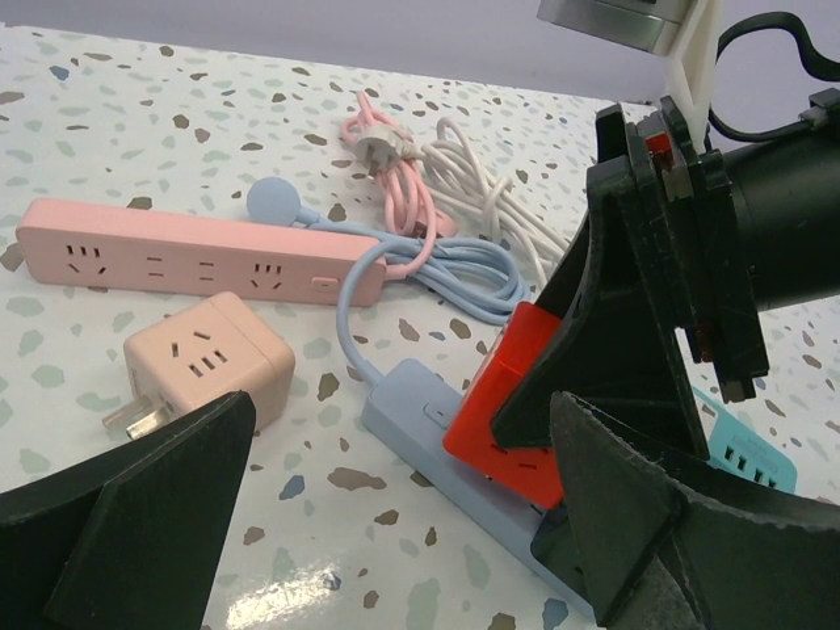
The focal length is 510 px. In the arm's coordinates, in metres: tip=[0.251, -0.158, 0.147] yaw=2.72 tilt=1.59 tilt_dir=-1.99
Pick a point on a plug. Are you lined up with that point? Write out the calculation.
Plug: pixel (211, 351)
Spot straight below the gripper: (326, 557)
Gap right in the image ≈ -0.070 m
Gap up in the image ≈ 0.065 m
Image right, in the arm's axes = (cos(yaw), sin(yaw)) = (cos(2.72), sin(2.72)) = (-0.912, 0.409)
Image up, in the arm's axes = (-sin(yaw), cos(yaw)) = (-0.409, -0.912)
Move = gap right × image right + gap up × image up = -0.070 × (-0.912, 0.409) + 0.065 × (-0.409, -0.912) = (0.037, -0.088) m
Goal = tip + move = (0.251, -0.158) + (0.037, -0.088) = (0.288, -0.246) m
Length of the move = √(0.037² + (-0.088)²) = 0.095 m
Lined up (within 0.02 m)? 0.095 ≥ 0.02, so no
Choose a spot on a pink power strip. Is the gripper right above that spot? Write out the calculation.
Pink power strip: pixel (74, 243)
Spot straight below the gripper: (326, 557)
Gap right in the image ≈ -0.161 m
Gap up in the image ≈ 0.134 m
Image right, in the arm's axes = (cos(yaw), sin(yaw)) = (cos(2.72), sin(2.72)) = (-0.912, 0.409)
Image up, in the arm's axes = (-sin(yaw), cos(yaw)) = (-0.409, -0.912)
Move = gap right × image right + gap up × image up = -0.161 × (-0.912, 0.409) + 0.134 × (-0.409, -0.912) = (0.092, -0.188) m
Goal = tip + move = (0.251, -0.158) + (0.092, -0.188) = (0.343, -0.346) m
Length of the move = √(0.092² + (-0.188)²) = 0.209 m
Lined up (within 0.02 m)? 0.209 ≥ 0.02, so no
